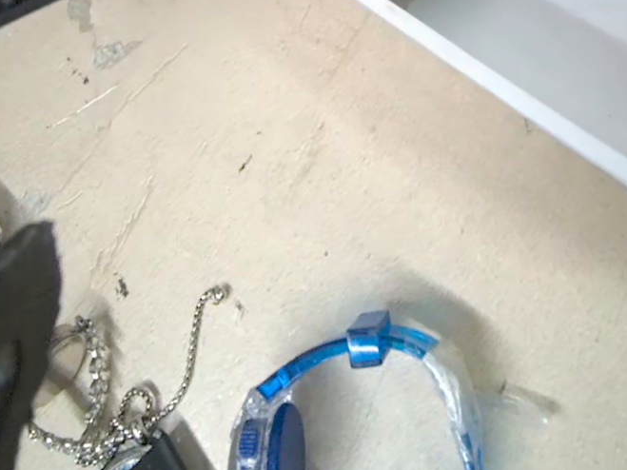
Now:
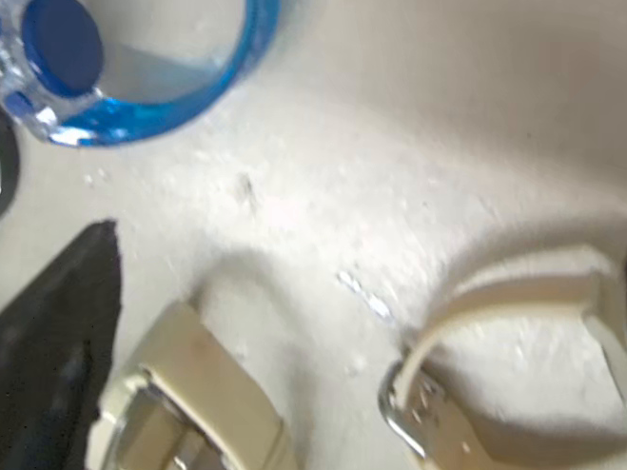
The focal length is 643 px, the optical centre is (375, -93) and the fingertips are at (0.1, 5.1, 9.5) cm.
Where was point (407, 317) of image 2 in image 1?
out of view
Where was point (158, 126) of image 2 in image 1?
out of view
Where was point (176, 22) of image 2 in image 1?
[371, 464]
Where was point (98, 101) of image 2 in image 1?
out of view
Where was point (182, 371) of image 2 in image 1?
out of view
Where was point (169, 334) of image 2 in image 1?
out of view
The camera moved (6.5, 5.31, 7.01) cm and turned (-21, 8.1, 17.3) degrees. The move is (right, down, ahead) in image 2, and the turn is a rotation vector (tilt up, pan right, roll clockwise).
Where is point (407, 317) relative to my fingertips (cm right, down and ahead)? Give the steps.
Same point in image 1: out of view, so can't triangulate
Depth ≈ 16.9 cm
Right of the camera ≈ 0.9 cm
Down from the camera ≈ 10.1 cm
Offset = (right, down, depth) − fingertips = (0.9, 10.1, 16.9) − (0.1, 5.1, 9.5) = (0.8, 5.0, 7.4) cm
If I closed now, would that point be between the fingertips? no
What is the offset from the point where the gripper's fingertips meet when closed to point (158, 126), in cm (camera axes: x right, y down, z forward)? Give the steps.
Same point in image 1: out of view, so can't triangulate
Depth ≈ 16.9 cm
Right of the camera ≈ -5.7 cm
Down from the camera ≈ 5.4 cm
Offset = (right, down, depth) − fingertips = (-5.7, 5.4, 16.9) − (0.1, 5.1, 9.5) = (-5.8, 0.3, 7.4) cm
If I closed now, would that point be between the fingertips? no
